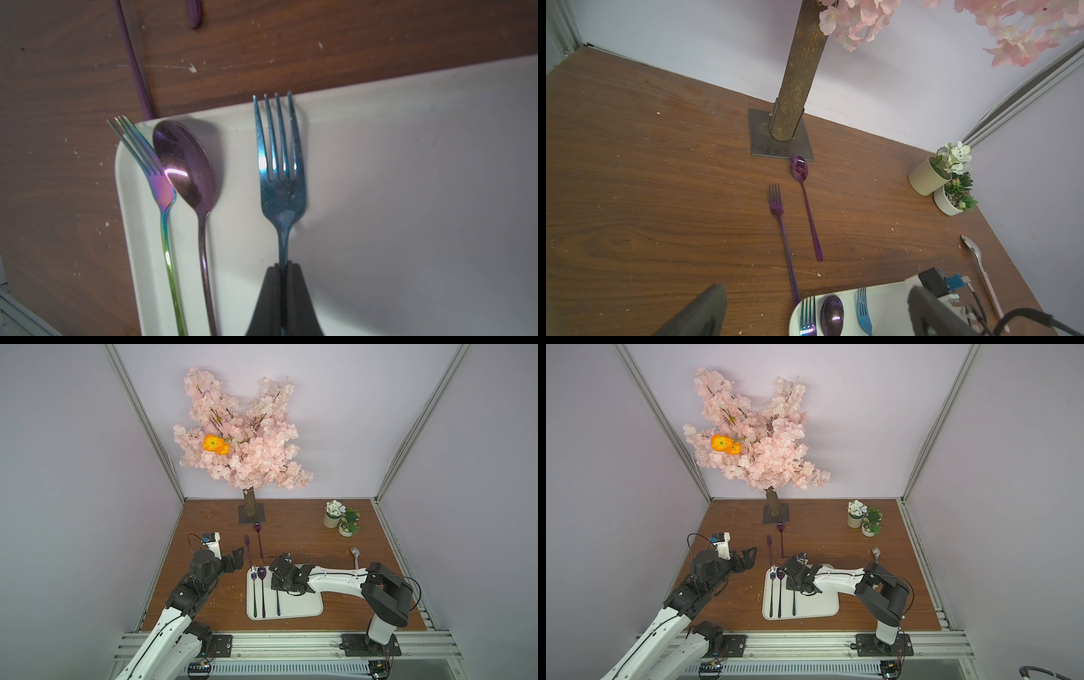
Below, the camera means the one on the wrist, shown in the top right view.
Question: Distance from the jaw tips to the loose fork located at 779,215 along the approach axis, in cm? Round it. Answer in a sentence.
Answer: The forward offset of the loose fork located at 779,215 from the gripper's fingertips along the gripper's axis is 23 cm.

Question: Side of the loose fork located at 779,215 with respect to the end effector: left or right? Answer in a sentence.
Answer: Relative to my fingers, the loose fork located at 779,215 is on my left.

